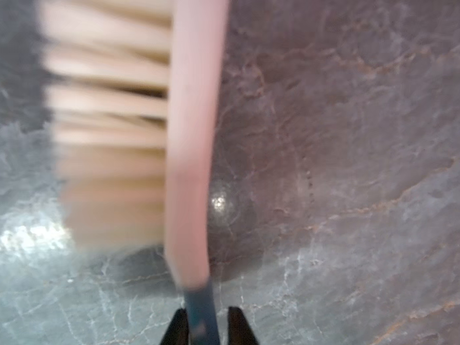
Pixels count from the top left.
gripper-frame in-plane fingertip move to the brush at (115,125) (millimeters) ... 30 to the left, then 75 up
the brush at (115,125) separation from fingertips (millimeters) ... 81
